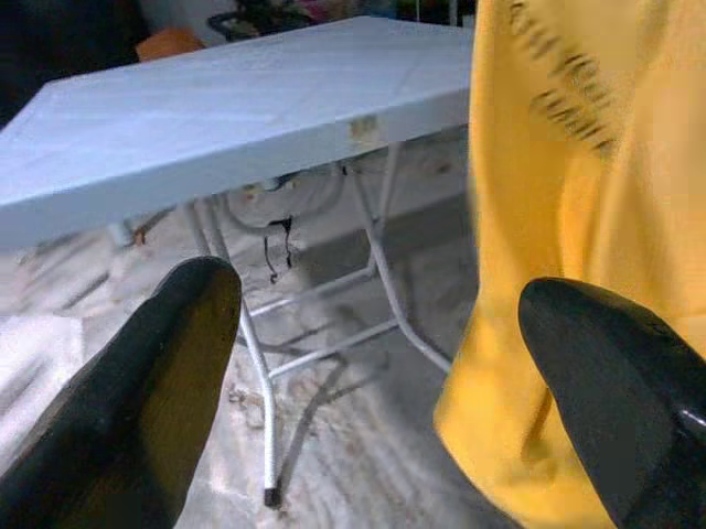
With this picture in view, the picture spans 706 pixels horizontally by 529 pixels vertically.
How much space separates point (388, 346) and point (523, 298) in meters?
1.017

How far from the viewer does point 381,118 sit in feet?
1.539

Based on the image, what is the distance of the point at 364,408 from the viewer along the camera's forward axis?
0.968m

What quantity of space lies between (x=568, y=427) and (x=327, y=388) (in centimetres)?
97.5

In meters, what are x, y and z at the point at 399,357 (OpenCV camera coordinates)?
(0.106, 0.229, 1.064)

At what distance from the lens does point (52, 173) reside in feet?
1.361

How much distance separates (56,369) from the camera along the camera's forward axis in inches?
45.53

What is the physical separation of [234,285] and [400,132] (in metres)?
0.419

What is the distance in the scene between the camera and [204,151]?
1.368 ft

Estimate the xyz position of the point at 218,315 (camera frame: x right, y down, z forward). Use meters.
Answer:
(-0.027, 0.011, 0.088)

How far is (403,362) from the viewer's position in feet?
3.460

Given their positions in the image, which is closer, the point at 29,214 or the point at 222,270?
the point at 222,270

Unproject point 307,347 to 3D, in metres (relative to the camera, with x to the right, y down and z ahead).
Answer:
(-0.121, 0.214, 1.113)

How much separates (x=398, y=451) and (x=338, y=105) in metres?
0.686

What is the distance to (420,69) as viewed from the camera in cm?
59.2

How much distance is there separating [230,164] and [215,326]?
369 mm

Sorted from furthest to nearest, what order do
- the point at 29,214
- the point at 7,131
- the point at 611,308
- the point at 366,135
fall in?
the point at 7,131 > the point at 366,135 > the point at 29,214 > the point at 611,308

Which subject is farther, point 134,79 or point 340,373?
point 340,373

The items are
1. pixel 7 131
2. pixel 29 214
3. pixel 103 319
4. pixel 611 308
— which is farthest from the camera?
pixel 103 319

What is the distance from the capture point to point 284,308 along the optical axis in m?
1.237

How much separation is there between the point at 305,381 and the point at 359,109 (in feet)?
2.410

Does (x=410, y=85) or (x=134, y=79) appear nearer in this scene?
(x=410, y=85)

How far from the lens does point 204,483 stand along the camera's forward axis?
0.876m
